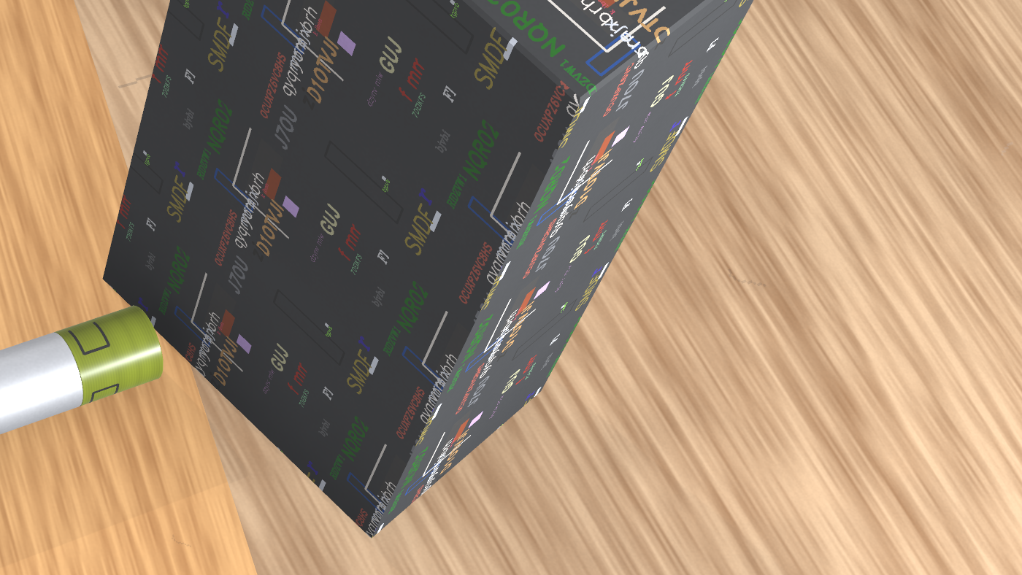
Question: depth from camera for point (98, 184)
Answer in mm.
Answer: I'd say 635 mm.

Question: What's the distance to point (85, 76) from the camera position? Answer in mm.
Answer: Around 651 mm.

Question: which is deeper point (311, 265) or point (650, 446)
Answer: It would be point (650, 446).

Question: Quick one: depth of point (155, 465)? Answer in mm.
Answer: It's 598 mm away.

